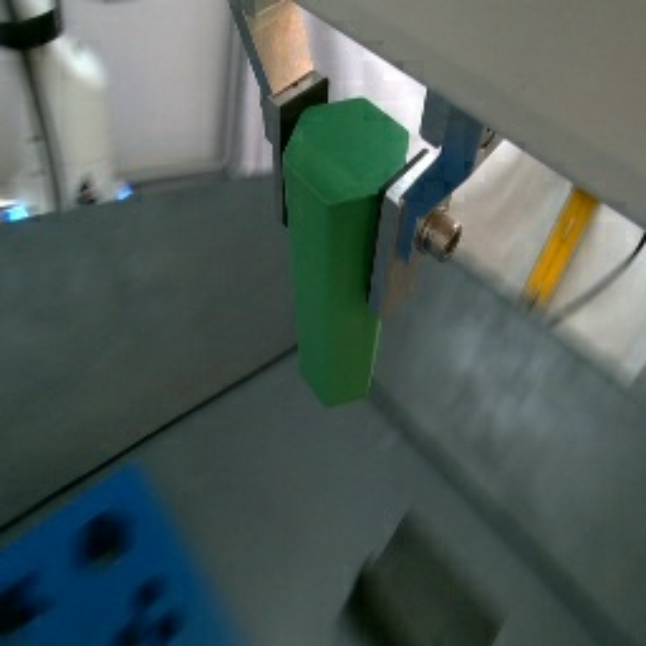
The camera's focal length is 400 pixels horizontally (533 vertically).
[INFO] sensor-to-point at (319, 563) distance: 16.5 inches
[INFO] the point at (354, 243) observed depth: 5.2 inches
[INFO] sensor-to-point at (256, 591) distance: 15.2 inches
[INFO] the point at (76, 253) compared to the point at (455, 162), nearer: The point at (455, 162)
[INFO] camera range to the point at (46, 412): 15.4 inches
[INFO] camera range to the point at (215, 248): 21.0 inches
